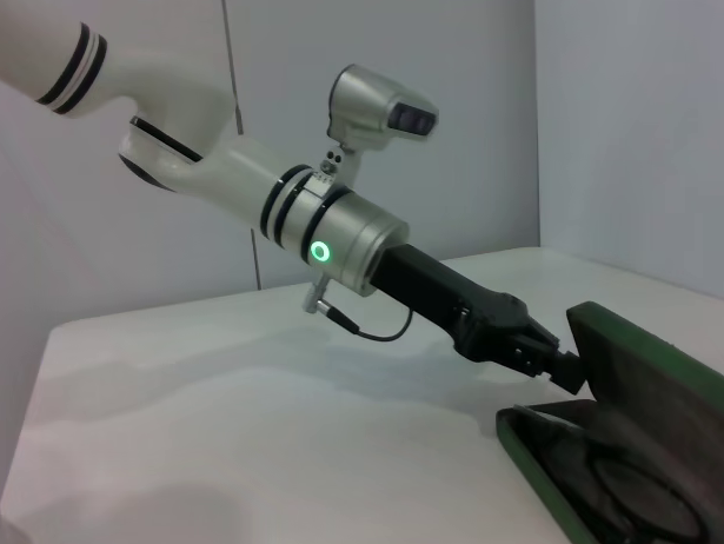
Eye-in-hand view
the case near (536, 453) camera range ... 43.9 cm
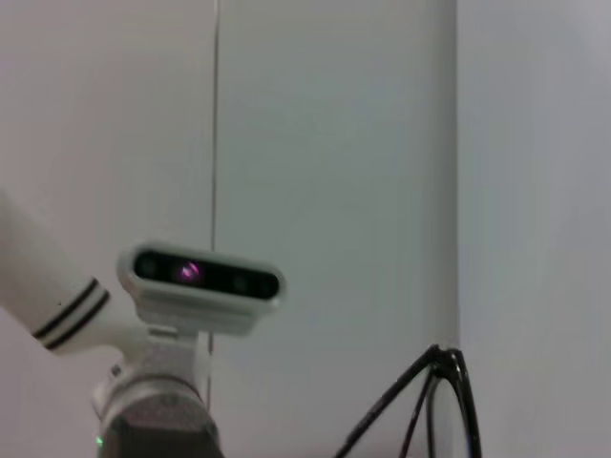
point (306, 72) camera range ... 82.7 cm
